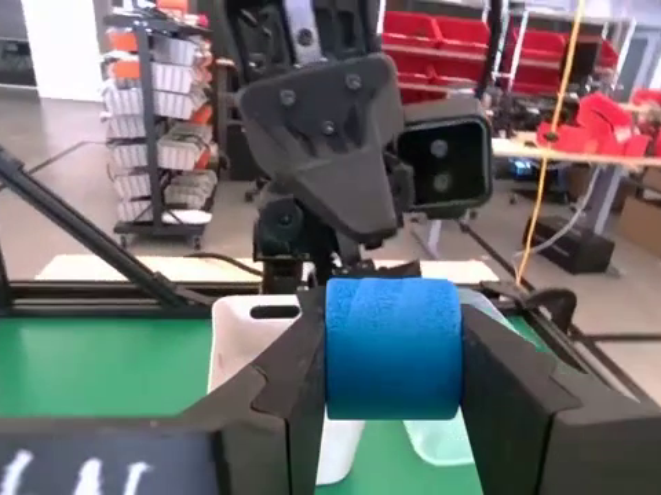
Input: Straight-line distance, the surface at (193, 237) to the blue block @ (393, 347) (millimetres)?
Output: 2671 mm
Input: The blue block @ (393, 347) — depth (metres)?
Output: 0.090 m
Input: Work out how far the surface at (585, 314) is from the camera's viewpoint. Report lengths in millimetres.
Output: 2297 mm
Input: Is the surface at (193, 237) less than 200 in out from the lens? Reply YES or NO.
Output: YES
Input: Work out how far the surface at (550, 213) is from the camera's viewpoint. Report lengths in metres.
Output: 3.469 m
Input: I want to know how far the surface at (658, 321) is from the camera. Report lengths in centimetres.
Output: 228.8 cm
